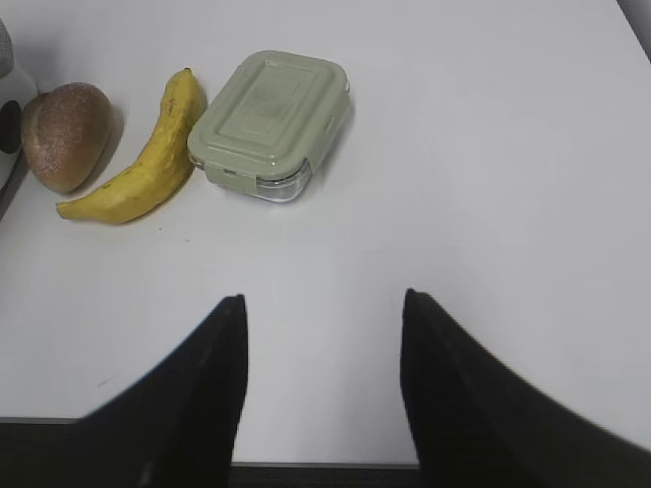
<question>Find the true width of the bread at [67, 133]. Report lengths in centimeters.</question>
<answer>Approx. 9.4 cm.</answer>
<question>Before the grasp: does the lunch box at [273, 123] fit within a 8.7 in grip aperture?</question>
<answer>Yep.</answer>
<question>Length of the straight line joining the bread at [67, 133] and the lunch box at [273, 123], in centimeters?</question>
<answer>Approx. 17.4 cm.</answer>
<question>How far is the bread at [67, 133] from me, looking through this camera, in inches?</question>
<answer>Approx. 16.6 in.</answer>
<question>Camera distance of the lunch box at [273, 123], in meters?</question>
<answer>Approx. 0.405 m.</answer>
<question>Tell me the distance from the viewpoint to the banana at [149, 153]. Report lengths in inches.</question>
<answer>Approx. 16.7 in.</answer>
